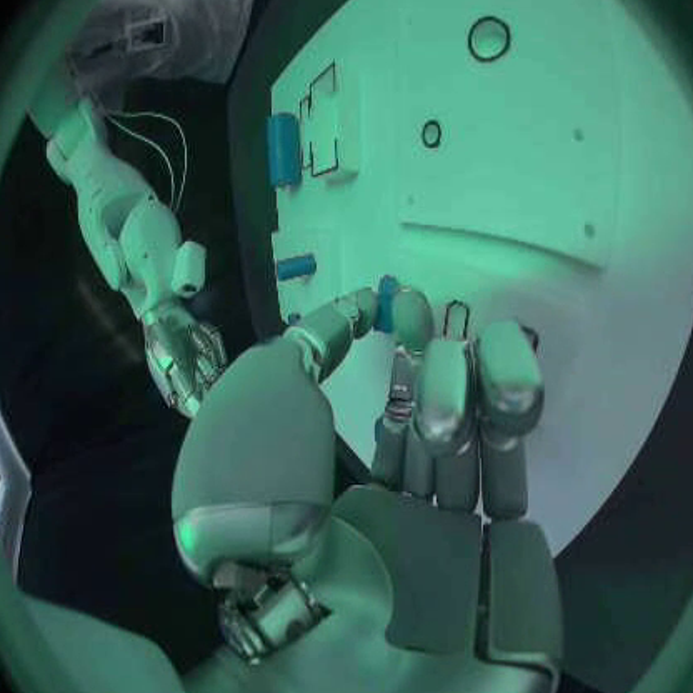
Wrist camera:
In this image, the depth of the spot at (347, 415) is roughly 25.1 centimeters.
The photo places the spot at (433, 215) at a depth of 10.5 centimeters.
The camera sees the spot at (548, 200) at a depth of 5.9 centimeters.
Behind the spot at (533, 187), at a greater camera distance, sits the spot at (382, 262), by 8.5 centimeters.
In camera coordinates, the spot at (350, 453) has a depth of 27.0 centimeters.
